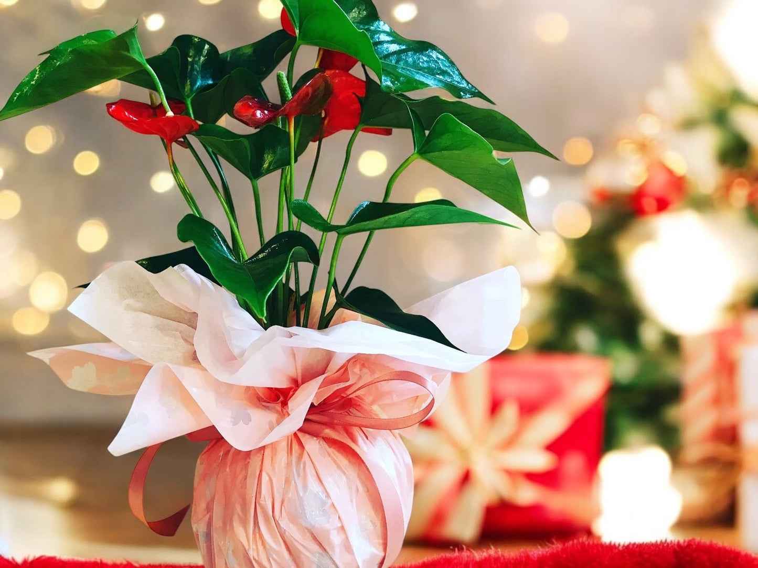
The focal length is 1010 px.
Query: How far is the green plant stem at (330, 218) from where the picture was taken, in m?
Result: Maybe 0.823 m.
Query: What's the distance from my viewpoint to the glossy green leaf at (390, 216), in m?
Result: The camera is 0.720 m from the glossy green leaf at (390, 216).
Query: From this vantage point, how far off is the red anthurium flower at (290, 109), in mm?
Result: About 746 mm from the camera.
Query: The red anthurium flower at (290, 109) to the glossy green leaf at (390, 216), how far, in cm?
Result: Approximately 11.2 cm.
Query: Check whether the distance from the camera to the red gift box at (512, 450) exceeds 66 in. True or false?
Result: false
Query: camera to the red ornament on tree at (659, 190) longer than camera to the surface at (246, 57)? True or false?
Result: true
